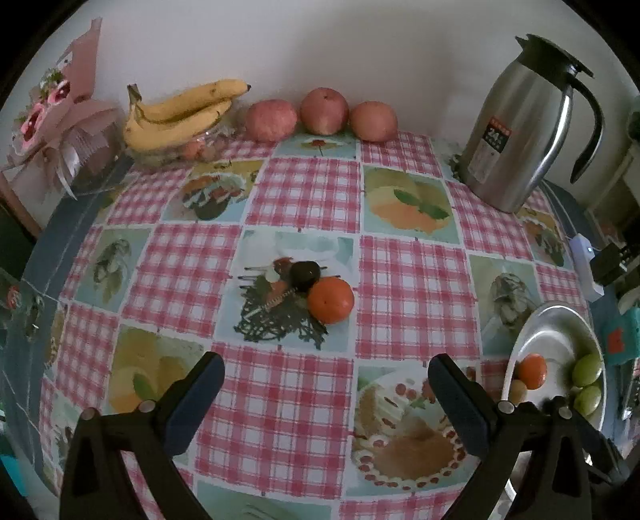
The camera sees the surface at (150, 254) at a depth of 23 cm.
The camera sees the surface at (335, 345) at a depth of 20 cm.
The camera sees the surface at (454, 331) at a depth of 20 cm.
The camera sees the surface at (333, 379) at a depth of 19 cm.
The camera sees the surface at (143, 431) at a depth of 5 cm.
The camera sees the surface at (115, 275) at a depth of 22 cm.
